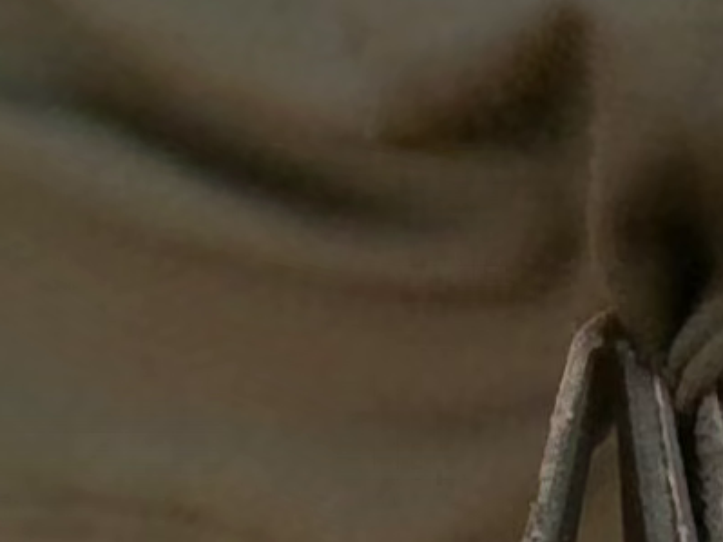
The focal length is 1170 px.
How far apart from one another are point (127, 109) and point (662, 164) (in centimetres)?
7.8

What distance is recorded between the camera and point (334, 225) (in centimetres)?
15.1

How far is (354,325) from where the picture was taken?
0.155m

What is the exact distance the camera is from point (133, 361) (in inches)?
6.93

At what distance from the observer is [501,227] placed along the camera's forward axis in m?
0.139

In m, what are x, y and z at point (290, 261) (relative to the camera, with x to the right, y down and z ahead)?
(-0.008, -0.001, 0.155)

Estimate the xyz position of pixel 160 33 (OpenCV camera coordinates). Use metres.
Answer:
(-0.024, -0.030, 0.157)

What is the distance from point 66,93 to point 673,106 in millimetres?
90

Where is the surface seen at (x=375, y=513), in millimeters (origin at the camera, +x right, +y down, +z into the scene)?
(2, 33, 159)

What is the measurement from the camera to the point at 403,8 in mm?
138

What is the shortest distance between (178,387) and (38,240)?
0.094 ft

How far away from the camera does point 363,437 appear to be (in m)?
0.160

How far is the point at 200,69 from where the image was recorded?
15.4 centimetres

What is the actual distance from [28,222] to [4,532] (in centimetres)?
5.1

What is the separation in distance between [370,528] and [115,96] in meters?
0.067

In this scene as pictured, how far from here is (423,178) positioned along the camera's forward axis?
0.471 ft

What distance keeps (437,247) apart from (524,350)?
0.65 inches

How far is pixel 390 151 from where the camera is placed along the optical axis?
0.471 feet
